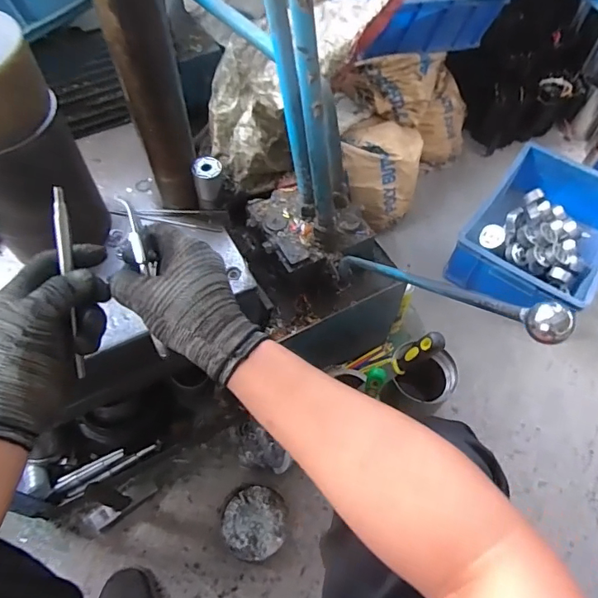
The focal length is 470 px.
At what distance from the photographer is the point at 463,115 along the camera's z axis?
4.386 ft

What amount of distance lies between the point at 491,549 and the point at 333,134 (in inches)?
21.76

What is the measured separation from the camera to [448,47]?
1126mm

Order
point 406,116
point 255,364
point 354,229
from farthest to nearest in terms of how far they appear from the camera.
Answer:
point 406,116 → point 354,229 → point 255,364

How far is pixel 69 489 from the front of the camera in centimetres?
82.2

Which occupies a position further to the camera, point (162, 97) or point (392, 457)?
point (162, 97)

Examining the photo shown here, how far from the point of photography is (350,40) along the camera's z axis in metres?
0.699

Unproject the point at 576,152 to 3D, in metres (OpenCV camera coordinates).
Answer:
(0.813, -0.429, 1.374)

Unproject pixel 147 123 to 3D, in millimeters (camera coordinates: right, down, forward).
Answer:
(-174, -202, 540)

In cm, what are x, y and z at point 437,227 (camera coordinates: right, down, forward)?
(37.6, -19.4, 127.5)

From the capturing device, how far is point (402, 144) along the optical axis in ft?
3.666

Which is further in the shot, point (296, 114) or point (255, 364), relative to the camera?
point (296, 114)

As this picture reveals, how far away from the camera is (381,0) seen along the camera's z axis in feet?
2.317

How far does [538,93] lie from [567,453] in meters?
0.951

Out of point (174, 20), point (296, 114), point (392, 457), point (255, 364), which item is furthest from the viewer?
point (174, 20)

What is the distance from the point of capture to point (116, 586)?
2.547 ft

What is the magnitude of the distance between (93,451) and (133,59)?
69.4 cm

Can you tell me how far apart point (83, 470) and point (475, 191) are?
112.2cm

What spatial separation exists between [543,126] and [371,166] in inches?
25.23

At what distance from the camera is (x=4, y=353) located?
342 millimetres

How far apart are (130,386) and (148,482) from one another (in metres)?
0.280

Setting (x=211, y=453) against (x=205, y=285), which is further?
(x=211, y=453)

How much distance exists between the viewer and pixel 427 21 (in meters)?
1.014
